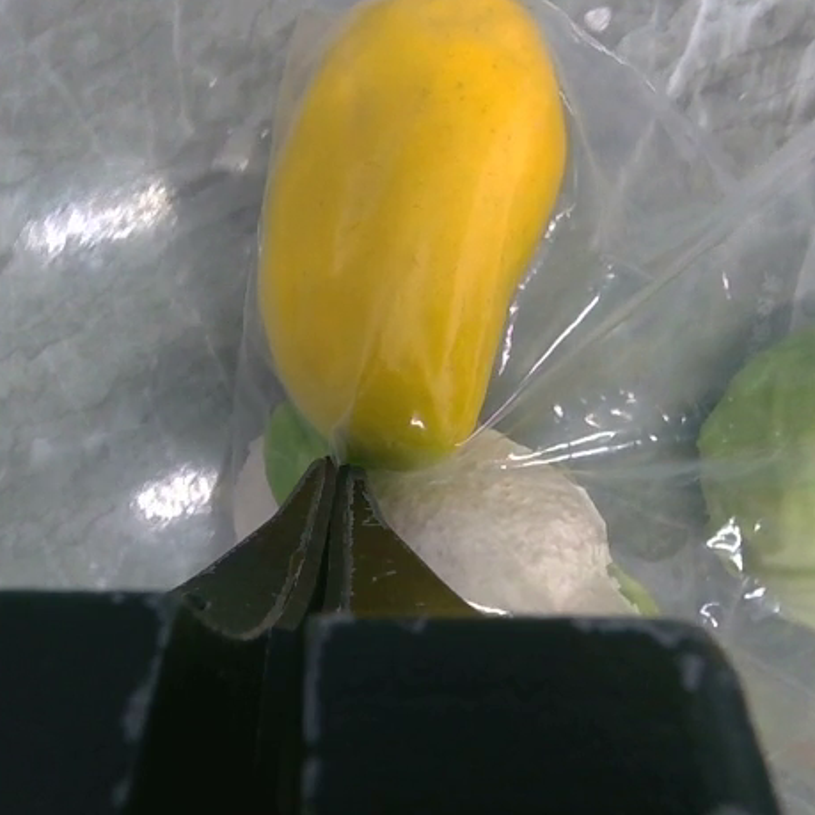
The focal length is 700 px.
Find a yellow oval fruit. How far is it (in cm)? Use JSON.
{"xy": [416, 178], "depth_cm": 14.3}
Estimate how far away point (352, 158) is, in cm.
14.9
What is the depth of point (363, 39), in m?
0.156
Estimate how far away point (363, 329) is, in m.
0.144
